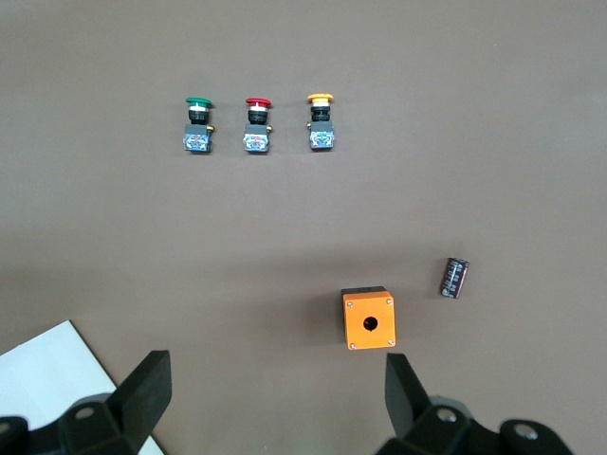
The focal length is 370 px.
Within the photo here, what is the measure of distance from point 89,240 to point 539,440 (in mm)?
653

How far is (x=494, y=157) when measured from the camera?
1.917ft

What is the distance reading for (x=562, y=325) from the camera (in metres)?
0.619

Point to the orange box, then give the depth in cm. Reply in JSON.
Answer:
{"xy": [369, 319], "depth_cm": 56.5}

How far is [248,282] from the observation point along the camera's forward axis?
1.991 feet

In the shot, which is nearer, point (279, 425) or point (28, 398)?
point (28, 398)

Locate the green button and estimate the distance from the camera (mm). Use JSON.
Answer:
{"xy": [196, 124], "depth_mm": 556}

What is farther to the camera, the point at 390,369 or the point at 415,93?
the point at 415,93

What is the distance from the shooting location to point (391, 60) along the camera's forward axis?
565 millimetres

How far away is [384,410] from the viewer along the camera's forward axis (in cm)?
63.6

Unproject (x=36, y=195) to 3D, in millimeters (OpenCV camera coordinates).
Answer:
(-435, -54, 587)

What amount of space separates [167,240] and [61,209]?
0.178 meters

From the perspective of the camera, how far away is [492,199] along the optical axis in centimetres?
59.3

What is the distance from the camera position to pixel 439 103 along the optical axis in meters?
0.574

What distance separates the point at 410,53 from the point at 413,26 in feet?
0.134

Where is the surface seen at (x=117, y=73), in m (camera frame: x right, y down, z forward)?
(-0.293, -0.242, 0.564)

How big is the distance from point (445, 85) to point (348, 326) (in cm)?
40.2

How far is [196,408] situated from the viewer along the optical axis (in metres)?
0.633

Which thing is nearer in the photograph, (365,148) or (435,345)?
(365,148)
